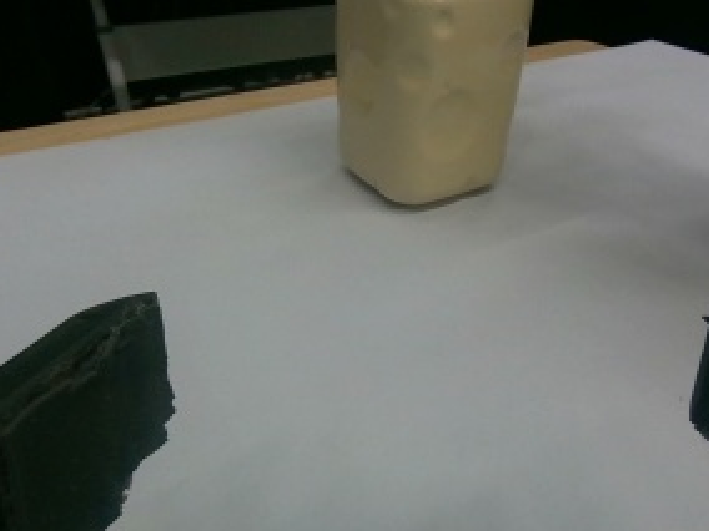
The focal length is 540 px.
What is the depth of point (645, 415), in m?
0.202
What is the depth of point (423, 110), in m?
0.268
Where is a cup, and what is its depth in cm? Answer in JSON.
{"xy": [430, 93], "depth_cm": 26.3}
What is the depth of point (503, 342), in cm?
23.0
